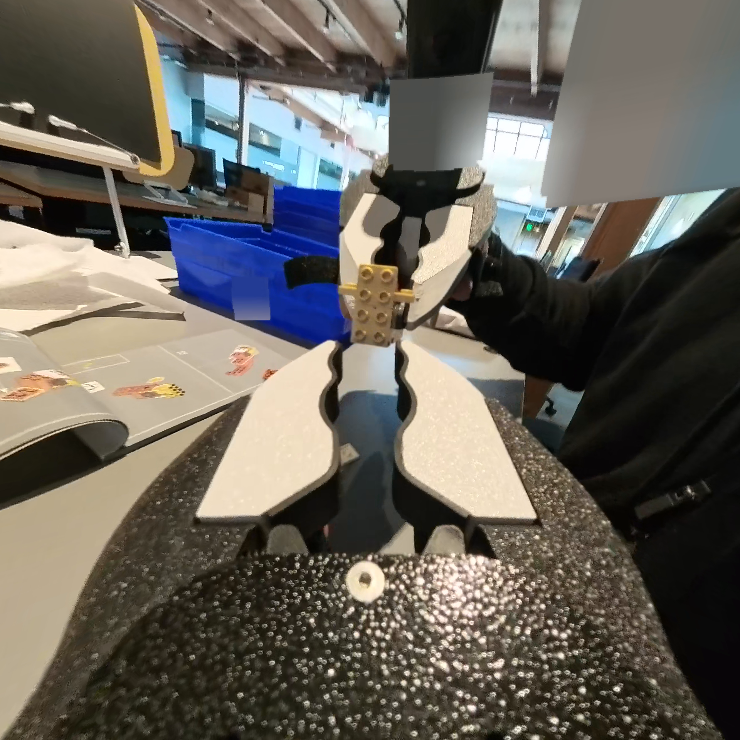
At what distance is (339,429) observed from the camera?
0.280m

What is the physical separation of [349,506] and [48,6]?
720mm

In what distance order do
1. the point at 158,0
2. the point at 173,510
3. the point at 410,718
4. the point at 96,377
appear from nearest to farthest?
the point at 410,718 → the point at 173,510 → the point at 96,377 → the point at 158,0

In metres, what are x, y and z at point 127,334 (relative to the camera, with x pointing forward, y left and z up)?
(0.336, 0.263, 0.038)

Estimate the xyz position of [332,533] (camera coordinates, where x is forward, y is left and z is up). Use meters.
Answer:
(0.191, 0.023, -0.100)

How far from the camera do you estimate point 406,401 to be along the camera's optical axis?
97mm

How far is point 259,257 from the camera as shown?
0.403 metres

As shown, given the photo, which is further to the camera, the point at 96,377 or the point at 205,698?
the point at 96,377

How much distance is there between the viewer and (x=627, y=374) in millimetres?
259

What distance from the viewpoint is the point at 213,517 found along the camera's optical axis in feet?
0.203

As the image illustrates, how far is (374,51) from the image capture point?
4548 millimetres

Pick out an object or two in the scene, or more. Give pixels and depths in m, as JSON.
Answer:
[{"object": "grey table", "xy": [60, 560], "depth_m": 0.146}, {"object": "open instruction booklet", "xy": [120, 384], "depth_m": 0.258}]

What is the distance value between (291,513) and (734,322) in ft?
0.981

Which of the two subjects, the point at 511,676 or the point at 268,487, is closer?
the point at 511,676

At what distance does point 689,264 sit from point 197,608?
1.263ft

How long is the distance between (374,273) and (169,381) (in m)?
0.242

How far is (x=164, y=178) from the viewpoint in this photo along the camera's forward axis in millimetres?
1745

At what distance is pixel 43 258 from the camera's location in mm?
334
